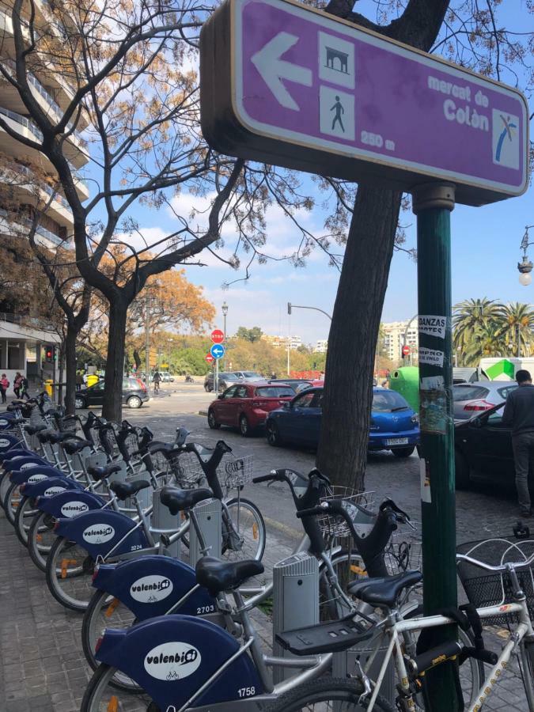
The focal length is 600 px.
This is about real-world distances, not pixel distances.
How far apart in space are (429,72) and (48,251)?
18.9 metres

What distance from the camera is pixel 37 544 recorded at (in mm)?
5352

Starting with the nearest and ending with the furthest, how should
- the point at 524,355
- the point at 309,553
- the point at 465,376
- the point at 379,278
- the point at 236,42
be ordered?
the point at 236,42
the point at 309,553
the point at 379,278
the point at 465,376
the point at 524,355

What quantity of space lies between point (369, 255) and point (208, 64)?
7.59 ft

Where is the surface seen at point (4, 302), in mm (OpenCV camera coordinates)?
(-14593, -2967, 33219)

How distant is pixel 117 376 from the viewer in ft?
35.5

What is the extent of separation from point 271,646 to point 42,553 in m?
2.85

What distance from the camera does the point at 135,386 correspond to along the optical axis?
29266mm

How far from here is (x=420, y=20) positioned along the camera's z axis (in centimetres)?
412

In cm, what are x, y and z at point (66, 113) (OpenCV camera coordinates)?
(-299, -362, 894)

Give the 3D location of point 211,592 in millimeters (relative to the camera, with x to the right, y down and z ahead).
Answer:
(-218, 931, 2350)

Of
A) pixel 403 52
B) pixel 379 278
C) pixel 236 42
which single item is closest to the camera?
pixel 236 42

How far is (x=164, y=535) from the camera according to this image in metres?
4.20

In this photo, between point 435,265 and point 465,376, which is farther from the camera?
point 465,376

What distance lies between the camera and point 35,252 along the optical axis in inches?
555

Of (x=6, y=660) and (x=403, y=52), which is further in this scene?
(x=6, y=660)

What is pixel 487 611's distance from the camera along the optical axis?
241cm

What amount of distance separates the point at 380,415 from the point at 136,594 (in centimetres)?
905

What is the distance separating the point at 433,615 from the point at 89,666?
223cm

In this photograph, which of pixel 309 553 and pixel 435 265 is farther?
pixel 309 553

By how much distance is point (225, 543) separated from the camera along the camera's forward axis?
194 inches

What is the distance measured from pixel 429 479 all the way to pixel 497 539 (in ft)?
2.64

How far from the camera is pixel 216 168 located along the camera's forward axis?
1096 centimetres
